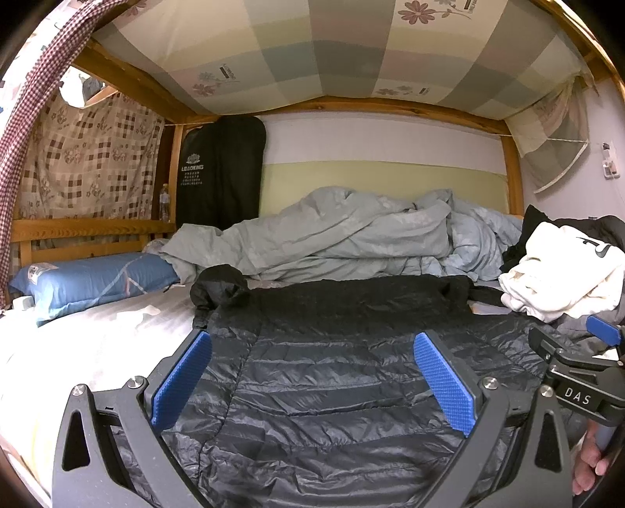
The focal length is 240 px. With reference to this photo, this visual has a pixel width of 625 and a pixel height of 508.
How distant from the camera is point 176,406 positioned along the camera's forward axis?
0.224ft

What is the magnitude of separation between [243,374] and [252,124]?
118.8 centimetres

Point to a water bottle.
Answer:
(165, 201)

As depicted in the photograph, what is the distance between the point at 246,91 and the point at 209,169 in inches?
17.95

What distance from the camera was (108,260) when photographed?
562mm

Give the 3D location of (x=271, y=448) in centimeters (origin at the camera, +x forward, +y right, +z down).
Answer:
(14.0, -3.0, 14.3)

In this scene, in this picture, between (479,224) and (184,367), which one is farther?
(479,224)

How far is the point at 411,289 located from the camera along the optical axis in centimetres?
53.9

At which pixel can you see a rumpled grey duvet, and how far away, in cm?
(340, 234), 79.9 cm

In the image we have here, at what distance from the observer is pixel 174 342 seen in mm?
329

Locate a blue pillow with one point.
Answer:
[93, 277]

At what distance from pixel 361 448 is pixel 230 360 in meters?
0.194

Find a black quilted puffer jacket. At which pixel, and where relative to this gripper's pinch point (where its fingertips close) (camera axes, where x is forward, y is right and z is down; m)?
(332, 375), offset (0.118, 0.024, 0.095)

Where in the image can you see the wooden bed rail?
[90,226]

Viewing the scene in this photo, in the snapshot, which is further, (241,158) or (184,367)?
(241,158)

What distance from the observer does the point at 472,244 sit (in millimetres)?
775

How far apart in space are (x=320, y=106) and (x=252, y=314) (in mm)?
1113

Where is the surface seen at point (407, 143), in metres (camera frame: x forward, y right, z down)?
(1.085, 0.507, -0.618)

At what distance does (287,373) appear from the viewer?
0.831 ft

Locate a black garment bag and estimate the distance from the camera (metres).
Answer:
[220,172], 1.117 metres

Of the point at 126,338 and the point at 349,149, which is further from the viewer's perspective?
the point at 349,149

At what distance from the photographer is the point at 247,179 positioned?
1.122 meters

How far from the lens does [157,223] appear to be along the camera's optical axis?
105.2 cm
